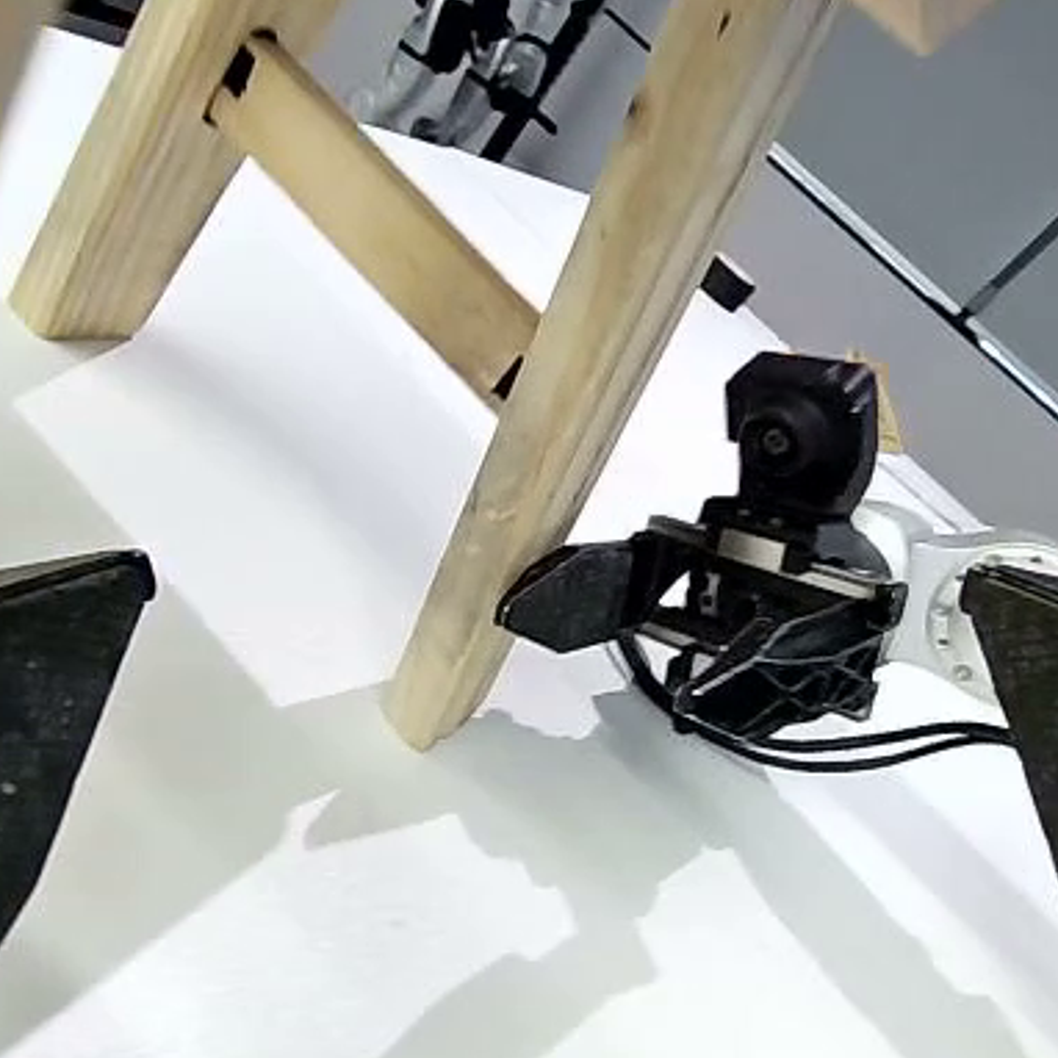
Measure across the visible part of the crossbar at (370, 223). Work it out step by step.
True size ≈ 2.9 cm
Edge pixels: (340, 254), (411, 184)
Size in the image = √((411 − 340)² + (254 − 184)²) = 100 px
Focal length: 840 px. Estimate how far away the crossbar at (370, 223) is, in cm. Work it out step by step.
Distance from the camera = focal length × true size / size in the image = 840 × 2.9 / 100 = 24.4 cm
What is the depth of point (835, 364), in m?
0.261
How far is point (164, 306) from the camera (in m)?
0.316
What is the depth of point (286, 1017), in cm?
17.3
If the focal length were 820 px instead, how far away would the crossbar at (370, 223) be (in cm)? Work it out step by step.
Distance from the camera = focal length × true size / size in the image = 820 × 2.9 / 100 = 23.8 cm
